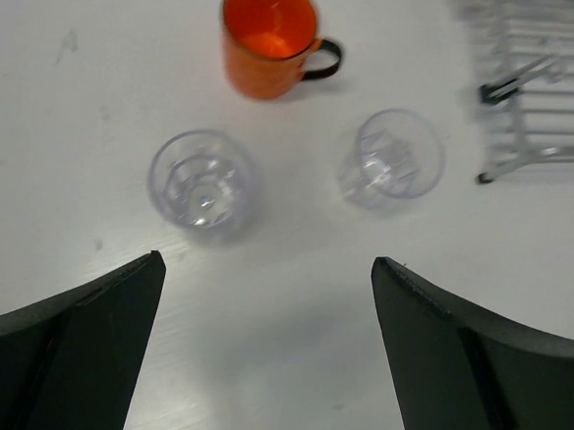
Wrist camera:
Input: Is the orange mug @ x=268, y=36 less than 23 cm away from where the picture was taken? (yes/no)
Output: No
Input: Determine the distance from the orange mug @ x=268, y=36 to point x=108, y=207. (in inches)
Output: 9.7 in
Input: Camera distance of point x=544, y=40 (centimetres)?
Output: 50.8 cm
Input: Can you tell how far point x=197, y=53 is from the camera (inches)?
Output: 16.5 in
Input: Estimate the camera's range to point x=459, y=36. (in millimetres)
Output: 486 mm
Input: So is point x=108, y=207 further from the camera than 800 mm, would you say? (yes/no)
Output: No
